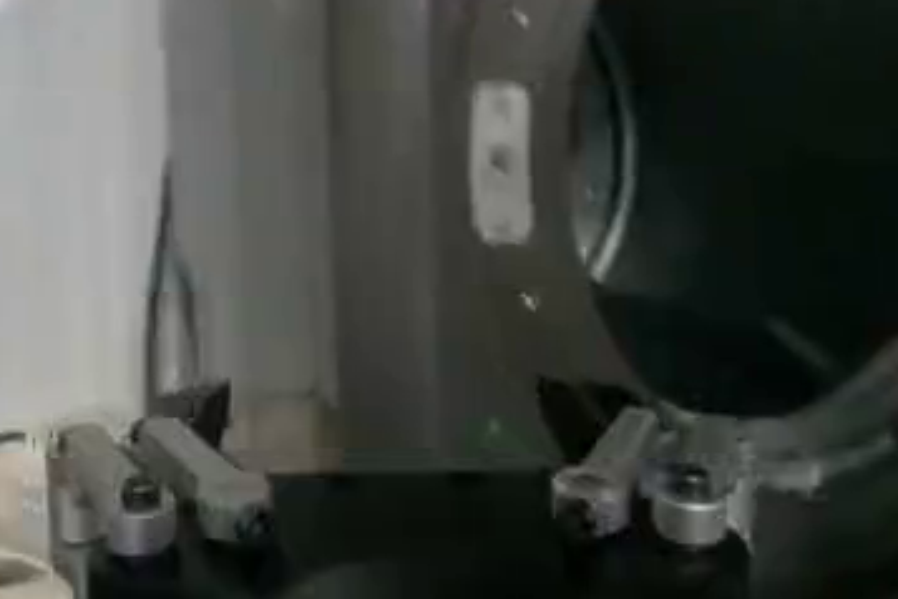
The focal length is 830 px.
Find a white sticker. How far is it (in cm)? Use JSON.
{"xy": [501, 174], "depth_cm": 45.2}
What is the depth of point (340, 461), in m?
0.443
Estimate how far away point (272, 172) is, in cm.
54.2
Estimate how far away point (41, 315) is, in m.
1.040
